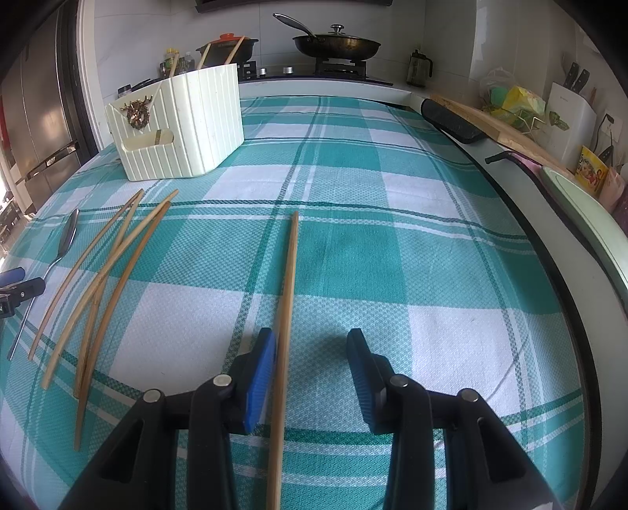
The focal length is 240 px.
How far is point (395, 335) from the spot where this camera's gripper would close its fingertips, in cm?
4.7

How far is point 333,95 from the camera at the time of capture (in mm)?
530

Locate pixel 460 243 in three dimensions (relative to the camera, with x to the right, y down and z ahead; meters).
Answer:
(0.128, -0.024, 0.175)

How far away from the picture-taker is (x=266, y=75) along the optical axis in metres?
0.575

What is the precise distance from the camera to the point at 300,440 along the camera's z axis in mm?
92

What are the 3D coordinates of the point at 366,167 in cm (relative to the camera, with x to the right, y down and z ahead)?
(6.4, -11.9, 25.3)

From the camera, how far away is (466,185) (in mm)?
245

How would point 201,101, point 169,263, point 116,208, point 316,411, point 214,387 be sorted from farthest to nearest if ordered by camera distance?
point 116,208 → point 201,101 → point 169,263 → point 316,411 → point 214,387

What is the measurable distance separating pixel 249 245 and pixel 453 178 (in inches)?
10.35

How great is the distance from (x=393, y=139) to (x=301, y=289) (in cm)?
31.6

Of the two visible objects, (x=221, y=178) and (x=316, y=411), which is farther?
(x=221, y=178)

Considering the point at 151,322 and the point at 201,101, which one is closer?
the point at 151,322

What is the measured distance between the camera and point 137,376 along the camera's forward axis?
105 millimetres

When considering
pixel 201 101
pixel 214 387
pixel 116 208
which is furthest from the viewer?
pixel 116 208

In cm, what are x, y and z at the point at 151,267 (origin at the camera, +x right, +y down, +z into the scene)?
(-12.1, -0.3, 15.7)

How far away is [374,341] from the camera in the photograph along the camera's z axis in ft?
0.408

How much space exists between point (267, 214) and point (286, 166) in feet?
0.297

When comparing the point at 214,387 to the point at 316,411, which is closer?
the point at 214,387

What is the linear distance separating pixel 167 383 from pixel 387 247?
0.555 ft

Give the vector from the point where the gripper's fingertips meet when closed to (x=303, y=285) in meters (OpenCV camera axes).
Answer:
(-0.005, -0.028, 0.019)

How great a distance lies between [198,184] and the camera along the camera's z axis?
233mm

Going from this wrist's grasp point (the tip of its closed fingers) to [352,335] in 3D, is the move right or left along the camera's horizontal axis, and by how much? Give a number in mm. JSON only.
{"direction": "right", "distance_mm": 19}

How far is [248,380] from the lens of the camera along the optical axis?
0.248 ft

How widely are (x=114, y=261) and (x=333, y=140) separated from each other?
1.010 feet

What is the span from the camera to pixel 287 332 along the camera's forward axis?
5.04 inches

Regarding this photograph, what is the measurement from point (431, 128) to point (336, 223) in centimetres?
43.0

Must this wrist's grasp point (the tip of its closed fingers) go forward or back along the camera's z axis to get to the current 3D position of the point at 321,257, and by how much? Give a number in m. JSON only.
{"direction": "forward", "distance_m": 0.034}
